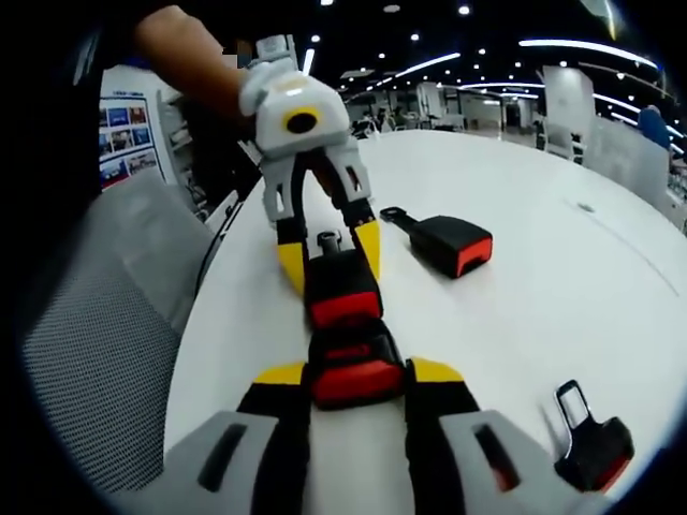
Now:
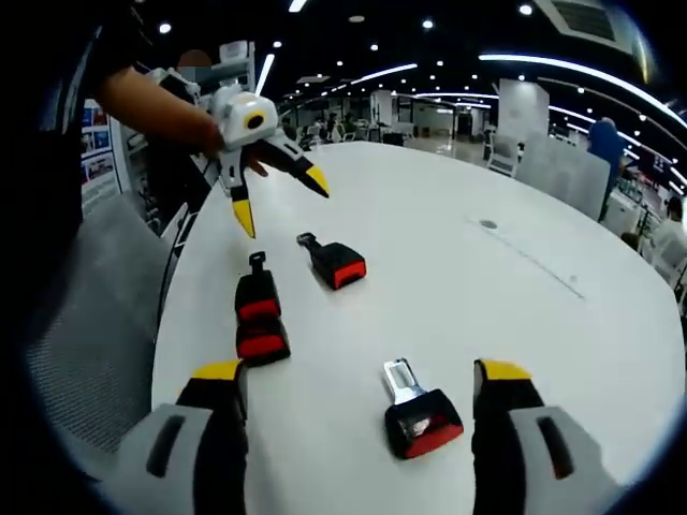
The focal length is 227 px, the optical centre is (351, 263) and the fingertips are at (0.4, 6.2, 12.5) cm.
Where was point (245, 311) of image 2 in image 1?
[323, 311]
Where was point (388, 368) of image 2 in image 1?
[558, 397]
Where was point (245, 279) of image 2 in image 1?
[315, 263]
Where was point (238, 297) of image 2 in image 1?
[308, 287]
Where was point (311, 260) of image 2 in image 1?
[410, 239]
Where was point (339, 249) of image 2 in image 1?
[451, 223]
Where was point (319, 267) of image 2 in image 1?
[426, 248]
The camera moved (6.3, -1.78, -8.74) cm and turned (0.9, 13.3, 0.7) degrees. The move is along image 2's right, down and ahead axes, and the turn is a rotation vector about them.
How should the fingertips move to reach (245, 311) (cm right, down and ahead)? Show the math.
Match in image 1: (323, 311)
Lens distortion: too large to triangulate
Estimated depth ≈ 21.6 cm
Right of the camera ≈ -11.1 cm
Down from the camera ≈ 5.1 cm
From the fingertips = (right, down, depth) - fingertips = (-11.1, 5.1, 21.6) - (0.4, 6.2, 12.5) = (-11.5, -1.1, 9.1) cm
Between the fingers? no
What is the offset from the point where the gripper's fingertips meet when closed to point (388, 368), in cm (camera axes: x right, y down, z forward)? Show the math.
Match in image 1: (558, 397)
Lens distortion: too large to triangulate
Estimated depth ≈ 18.0 cm
Right of the camera ≈ 3.2 cm
Down from the camera ≈ 9.1 cm
From the fingertips = (right, down, depth) - fingertips = (3.2, 9.1, 18.0) - (0.4, 6.2, 12.5) = (2.8, 2.9, 5.5) cm
Between the fingers? no
